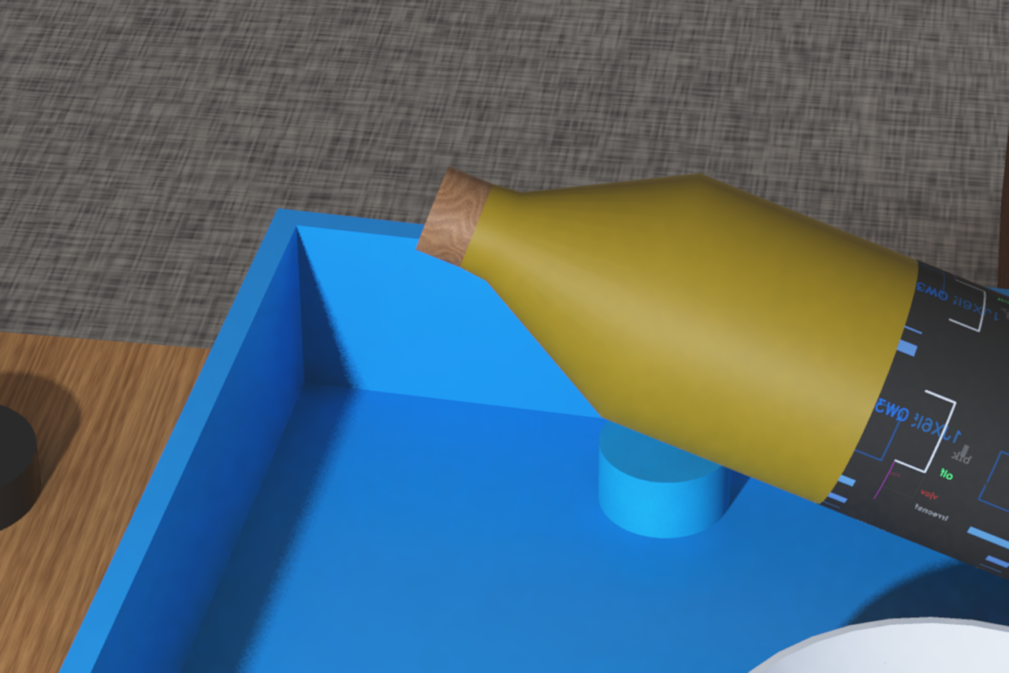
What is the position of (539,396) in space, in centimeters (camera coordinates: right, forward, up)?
(1.3, 124.8, -2.3)

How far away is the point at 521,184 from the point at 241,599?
6.352 ft

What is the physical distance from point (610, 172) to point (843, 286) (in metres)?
2.026

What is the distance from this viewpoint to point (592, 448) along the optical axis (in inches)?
48.53

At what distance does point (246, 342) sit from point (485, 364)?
0.112 meters

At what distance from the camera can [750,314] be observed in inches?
42.05

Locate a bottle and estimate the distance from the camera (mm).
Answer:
[760,343], 1068 mm

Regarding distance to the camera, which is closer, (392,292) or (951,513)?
(951,513)

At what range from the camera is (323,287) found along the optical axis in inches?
48.76

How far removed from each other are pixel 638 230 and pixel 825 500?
0.361ft

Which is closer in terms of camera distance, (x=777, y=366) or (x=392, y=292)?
(x=777, y=366)

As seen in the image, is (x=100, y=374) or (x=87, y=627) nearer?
(x=87, y=627)

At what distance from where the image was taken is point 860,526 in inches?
47.04

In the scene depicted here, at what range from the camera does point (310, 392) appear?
4.140ft

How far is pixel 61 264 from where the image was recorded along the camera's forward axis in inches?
117.38

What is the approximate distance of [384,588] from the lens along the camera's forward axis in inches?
46.00

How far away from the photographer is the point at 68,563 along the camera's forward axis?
3.888ft

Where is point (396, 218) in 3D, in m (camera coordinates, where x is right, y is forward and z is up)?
(-0.098, 3.038, 0.107)
